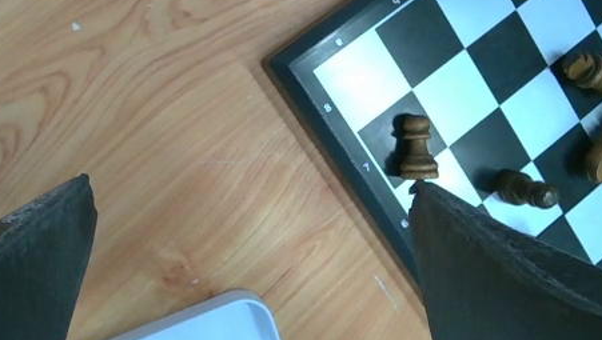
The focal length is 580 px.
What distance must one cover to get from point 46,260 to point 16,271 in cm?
1.5

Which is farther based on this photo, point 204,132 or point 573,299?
point 204,132

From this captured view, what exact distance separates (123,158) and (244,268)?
7.3 cm

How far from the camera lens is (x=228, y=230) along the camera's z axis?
0.840ft

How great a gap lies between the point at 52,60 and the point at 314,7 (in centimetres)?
11.4

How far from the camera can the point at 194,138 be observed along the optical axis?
24.6cm

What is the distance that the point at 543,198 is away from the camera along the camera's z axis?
0.251 m

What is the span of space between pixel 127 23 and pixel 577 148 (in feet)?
0.709

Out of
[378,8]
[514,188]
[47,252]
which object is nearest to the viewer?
[47,252]

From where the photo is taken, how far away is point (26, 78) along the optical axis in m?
0.222

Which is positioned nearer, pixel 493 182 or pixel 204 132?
pixel 204 132

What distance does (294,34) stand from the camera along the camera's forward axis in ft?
0.828

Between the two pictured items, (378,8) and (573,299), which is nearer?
(573,299)

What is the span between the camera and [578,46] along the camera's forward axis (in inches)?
10.92

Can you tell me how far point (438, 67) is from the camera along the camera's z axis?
25.8 centimetres

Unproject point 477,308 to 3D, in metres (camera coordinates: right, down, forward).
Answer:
(0.032, 0.025, 0.111)

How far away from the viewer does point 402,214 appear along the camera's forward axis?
26.2 cm

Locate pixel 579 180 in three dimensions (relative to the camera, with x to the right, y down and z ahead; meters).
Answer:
(0.133, 0.004, 0.288)

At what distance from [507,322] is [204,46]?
0.587ft

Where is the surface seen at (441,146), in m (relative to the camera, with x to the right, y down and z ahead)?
(0.062, -0.011, 0.263)

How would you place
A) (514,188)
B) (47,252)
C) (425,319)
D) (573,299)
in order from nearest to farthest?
(573,299) → (47,252) → (514,188) → (425,319)

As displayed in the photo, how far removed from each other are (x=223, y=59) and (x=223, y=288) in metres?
0.101

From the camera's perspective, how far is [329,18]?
24.1 centimetres
